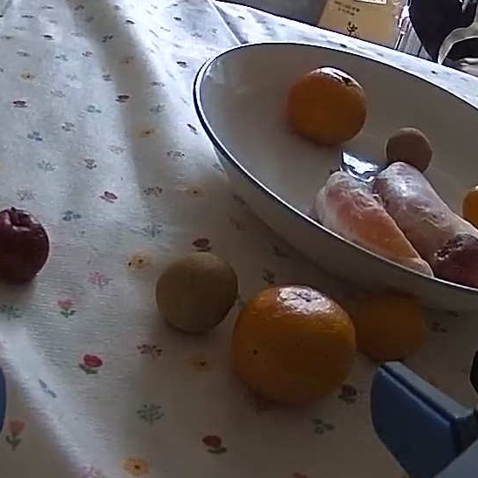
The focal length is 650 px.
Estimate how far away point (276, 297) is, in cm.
19.6
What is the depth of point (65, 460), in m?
0.161
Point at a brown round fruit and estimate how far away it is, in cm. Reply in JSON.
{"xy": [195, 294], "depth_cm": 20.6}
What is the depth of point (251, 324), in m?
0.192
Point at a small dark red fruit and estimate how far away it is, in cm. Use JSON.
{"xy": [11, 238], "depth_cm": 20.7}
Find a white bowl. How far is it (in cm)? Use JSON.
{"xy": [234, 77], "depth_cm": 31.6}
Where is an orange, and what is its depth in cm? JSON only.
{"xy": [292, 341], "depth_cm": 18.3}
